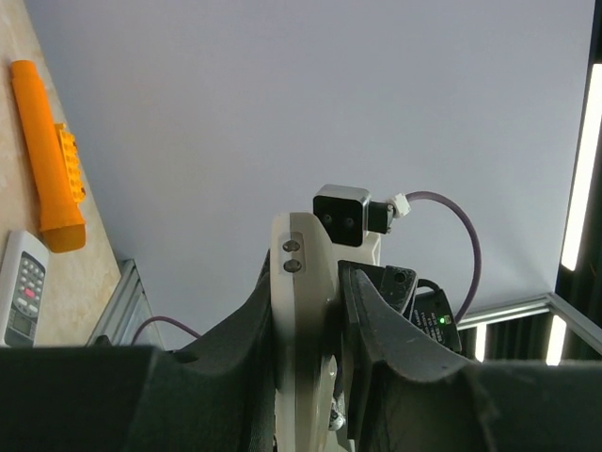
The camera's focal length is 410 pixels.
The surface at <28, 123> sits 497 mm from the camera.
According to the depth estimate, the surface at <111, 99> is 677 mm from the camera.
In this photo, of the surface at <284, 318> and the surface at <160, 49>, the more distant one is the surface at <160, 49>.
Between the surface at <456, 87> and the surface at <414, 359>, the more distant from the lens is the surface at <456, 87>.
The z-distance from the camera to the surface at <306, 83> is 706 mm.
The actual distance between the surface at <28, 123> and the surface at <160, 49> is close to 249 mm.
